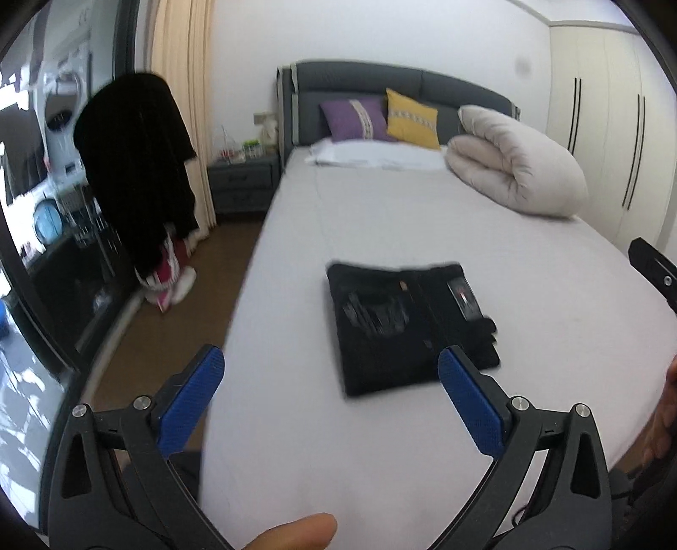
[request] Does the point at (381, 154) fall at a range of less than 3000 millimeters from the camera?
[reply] Yep.
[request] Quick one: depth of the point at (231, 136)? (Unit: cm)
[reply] 184.0
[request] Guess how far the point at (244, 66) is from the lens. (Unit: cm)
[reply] 148.5
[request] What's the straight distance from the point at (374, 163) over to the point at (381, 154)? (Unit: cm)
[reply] 12.1
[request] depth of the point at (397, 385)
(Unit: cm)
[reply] 36.2
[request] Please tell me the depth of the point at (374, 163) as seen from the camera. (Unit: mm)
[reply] 1422
